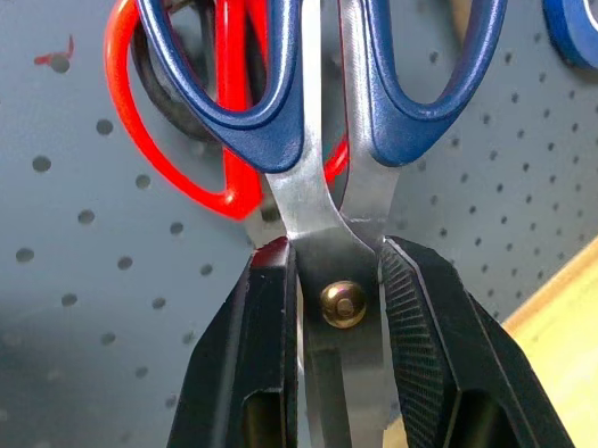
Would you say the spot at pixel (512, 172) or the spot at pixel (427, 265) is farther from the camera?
the spot at pixel (512, 172)
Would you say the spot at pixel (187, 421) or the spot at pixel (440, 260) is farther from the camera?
the spot at pixel (440, 260)
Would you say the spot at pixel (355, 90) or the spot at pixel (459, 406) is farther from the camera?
the spot at pixel (355, 90)
